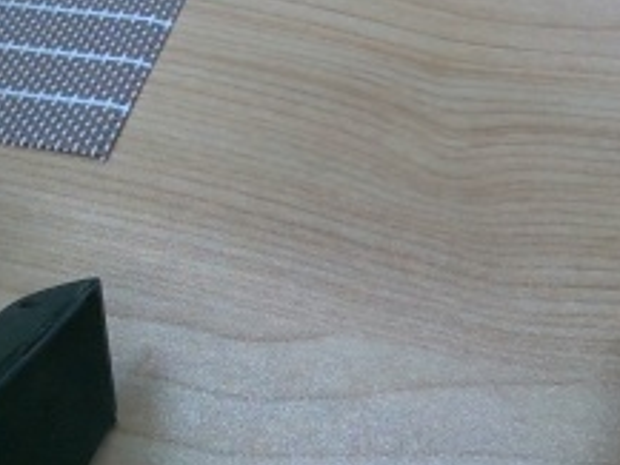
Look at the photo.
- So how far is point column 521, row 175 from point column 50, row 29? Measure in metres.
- Around 0.107 metres.
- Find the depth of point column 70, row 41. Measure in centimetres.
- Around 14.0 centimetres.
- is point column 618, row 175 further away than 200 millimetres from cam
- No.
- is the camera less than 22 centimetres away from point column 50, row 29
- Yes.
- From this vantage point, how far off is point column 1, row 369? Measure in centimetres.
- Around 6.4 centimetres.
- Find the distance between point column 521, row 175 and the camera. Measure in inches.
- Around 4.6 inches.
